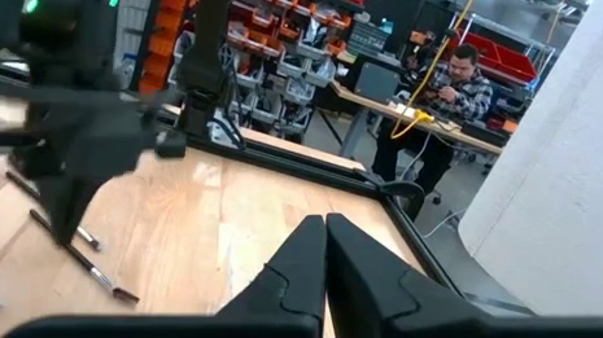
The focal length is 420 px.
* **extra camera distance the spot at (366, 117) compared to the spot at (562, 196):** 2.28 metres.
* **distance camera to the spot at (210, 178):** 0.60 metres.
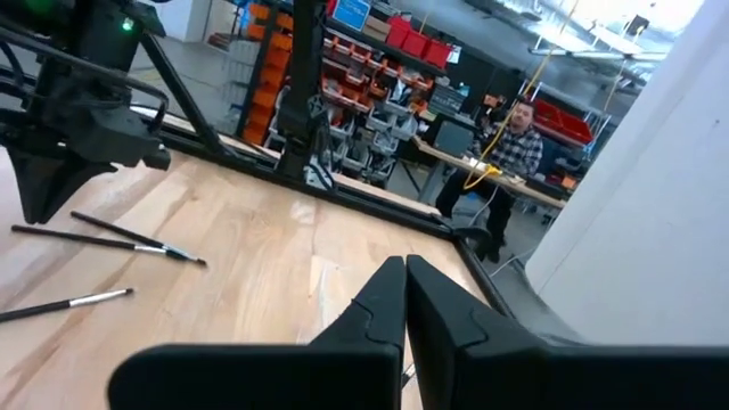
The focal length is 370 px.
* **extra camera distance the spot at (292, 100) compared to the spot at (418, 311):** 0.54 metres.
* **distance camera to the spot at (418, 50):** 2.12 metres.
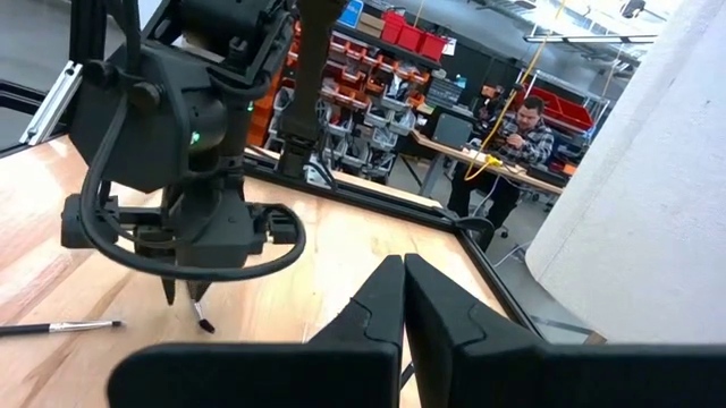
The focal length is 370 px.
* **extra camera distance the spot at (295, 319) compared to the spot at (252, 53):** 0.14 metres.
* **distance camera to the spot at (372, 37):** 2.04 metres.
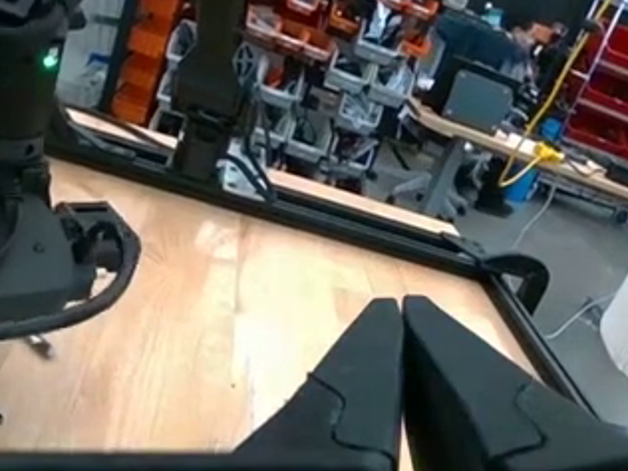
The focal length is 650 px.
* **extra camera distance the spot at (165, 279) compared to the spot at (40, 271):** 0.23 metres.
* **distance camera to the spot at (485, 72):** 2.27 metres.
